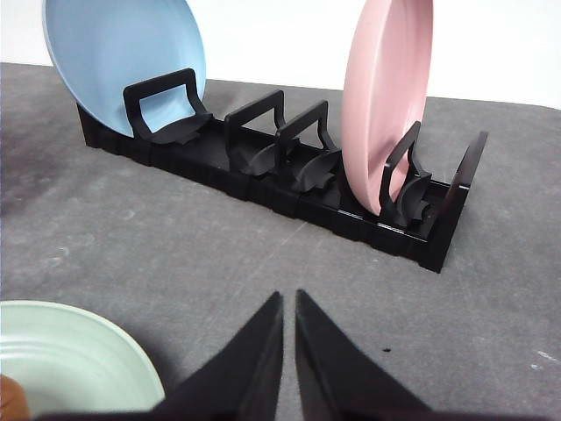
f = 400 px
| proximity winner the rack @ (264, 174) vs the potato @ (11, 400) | the potato |
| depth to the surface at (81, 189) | 37.8 cm |
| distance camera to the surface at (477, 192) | 42.3 cm |
